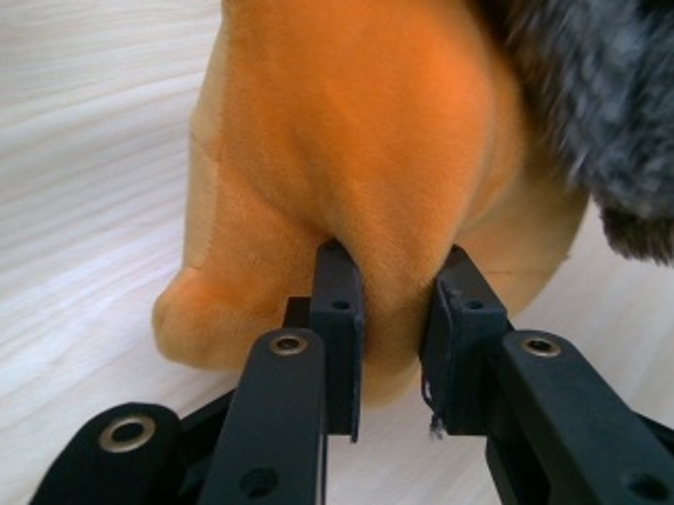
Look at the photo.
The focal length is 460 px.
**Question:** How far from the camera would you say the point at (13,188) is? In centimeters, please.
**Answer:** 17.4

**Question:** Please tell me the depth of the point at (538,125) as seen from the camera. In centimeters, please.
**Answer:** 9.7

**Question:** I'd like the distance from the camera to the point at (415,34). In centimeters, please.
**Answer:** 8.8

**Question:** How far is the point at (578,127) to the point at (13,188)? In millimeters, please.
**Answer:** 190

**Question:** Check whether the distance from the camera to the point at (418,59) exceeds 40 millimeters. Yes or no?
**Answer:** yes

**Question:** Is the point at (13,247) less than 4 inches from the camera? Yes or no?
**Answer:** no

